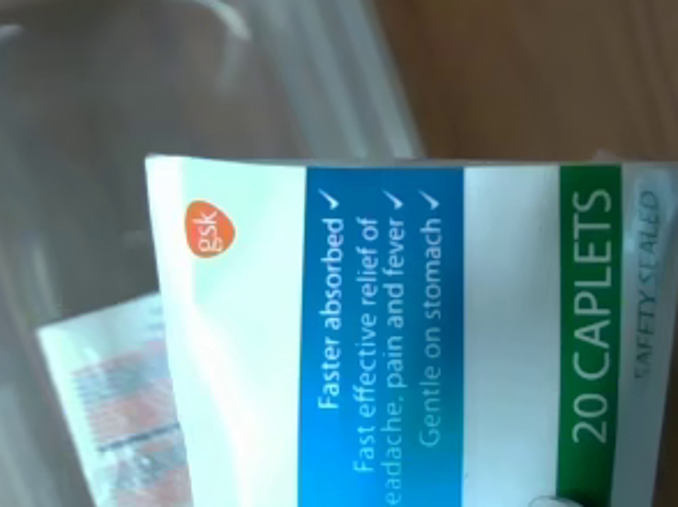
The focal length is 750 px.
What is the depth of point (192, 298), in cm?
7.0
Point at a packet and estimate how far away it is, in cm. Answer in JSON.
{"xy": [423, 307], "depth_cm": 6.9}
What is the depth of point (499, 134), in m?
0.312
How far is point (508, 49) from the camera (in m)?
0.314
